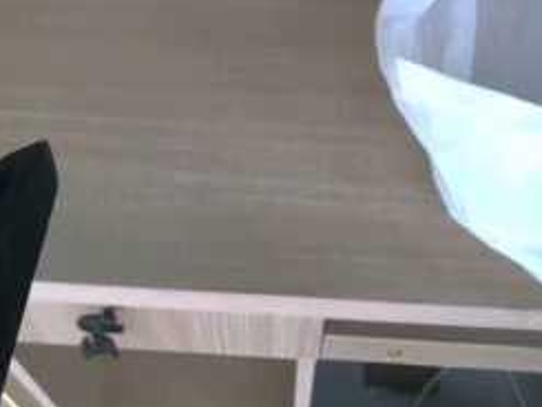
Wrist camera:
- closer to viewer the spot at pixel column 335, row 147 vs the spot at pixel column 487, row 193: the spot at pixel column 487, row 193
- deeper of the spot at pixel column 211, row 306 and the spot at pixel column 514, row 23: the spot at pixel column 514, row 23
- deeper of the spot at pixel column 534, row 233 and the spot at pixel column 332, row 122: the spot at pixel column 332, row 122
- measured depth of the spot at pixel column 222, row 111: 53 cm
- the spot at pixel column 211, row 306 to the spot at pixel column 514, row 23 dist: 31 cm
